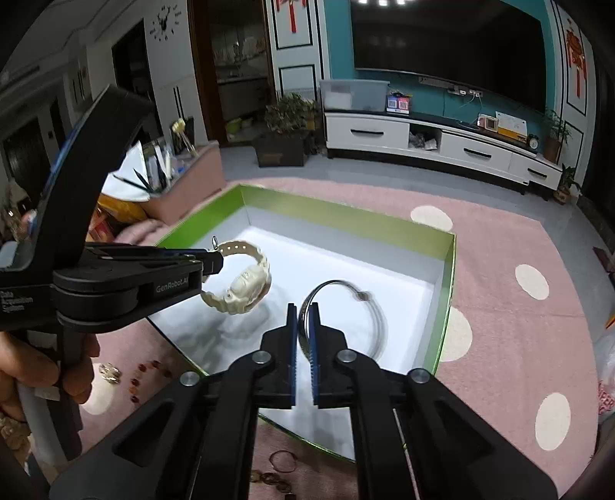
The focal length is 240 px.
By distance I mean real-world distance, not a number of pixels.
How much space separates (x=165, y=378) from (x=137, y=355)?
5.3cm

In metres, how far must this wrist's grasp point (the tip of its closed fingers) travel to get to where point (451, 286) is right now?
0.110

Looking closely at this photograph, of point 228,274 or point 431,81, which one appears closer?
point 228,274

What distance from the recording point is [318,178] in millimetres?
1519

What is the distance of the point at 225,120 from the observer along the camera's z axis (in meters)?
2.661

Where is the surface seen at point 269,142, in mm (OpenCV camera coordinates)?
(-254, -783, 1603)

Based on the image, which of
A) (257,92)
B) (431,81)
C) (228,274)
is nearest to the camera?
(228,274)

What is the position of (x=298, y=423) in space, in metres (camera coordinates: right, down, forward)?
(-0.005, 0.136, 0.149)

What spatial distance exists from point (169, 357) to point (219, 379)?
0.582ft

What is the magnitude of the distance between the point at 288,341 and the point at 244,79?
12.049 ft

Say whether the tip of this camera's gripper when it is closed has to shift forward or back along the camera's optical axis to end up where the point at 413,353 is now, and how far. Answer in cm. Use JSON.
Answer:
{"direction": "forward", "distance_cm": 5.4}

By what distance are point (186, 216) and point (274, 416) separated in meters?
0.379

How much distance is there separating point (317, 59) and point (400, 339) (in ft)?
6.731

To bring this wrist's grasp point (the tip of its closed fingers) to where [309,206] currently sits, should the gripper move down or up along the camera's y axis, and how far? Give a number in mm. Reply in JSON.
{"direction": "up", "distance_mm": 86}

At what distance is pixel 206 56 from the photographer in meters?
1.759

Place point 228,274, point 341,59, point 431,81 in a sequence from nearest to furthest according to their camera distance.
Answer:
point 228,274, point 431,81, point 341,59

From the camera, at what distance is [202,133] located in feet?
7.572

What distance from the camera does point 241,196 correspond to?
0.320m

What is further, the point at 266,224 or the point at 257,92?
the point at 257,92

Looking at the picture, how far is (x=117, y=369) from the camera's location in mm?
178

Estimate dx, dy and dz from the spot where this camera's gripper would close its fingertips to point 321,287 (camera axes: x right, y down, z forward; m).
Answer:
(0.017, 0.004, 0.119)

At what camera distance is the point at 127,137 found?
7.3 cm

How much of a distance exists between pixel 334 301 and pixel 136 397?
0.237 m

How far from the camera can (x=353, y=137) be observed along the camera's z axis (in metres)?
1.555

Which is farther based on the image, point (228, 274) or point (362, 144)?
point (362, 144)

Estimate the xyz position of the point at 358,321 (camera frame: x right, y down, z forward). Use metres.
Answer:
(0.053, 0.070, 0.220)

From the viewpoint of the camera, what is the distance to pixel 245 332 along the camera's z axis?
0.220 meters
